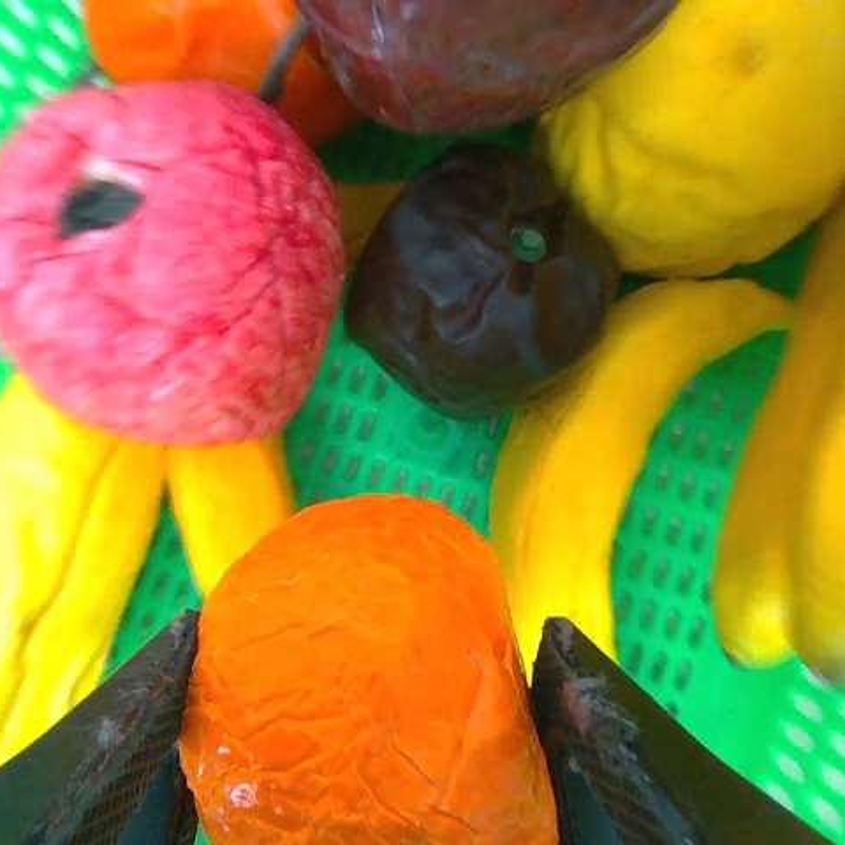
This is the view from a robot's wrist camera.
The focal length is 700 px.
**Starting at the wrinkled red-pink fruit @ (x=169, y=324) in the picture, which direction, left or right, leads horizontally to the round fruit @ (x=717, y=139)?
(1) left
(2) right**
2

**Would the dark maroon fruit @ (x=483, y=280) have to shift left in the image to move horizontally toward the round fruit @ (x=717, y=139)?
(1) no
(2) yes**
1

**A cursor meant for the wrinkled red-pink fruit @ (x=169, y=324) was placed on the dark maroon fruit @ (x=483, y=280) by mistake. Which direction, as seen in this photo, corrects it: right or left?
(1) right
(2) left**
2

